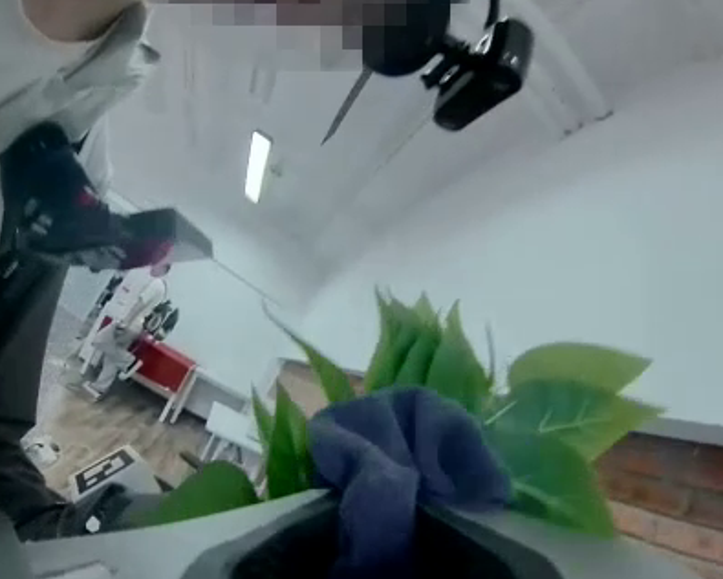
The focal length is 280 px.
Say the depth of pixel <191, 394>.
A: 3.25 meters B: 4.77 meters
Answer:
A
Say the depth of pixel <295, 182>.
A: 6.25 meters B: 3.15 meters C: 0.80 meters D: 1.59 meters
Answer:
B
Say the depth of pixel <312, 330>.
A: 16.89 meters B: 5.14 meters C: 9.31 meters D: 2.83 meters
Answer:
D
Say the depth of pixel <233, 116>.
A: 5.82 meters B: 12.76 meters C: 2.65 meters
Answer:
C
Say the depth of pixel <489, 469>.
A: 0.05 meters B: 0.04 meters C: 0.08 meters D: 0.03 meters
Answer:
C
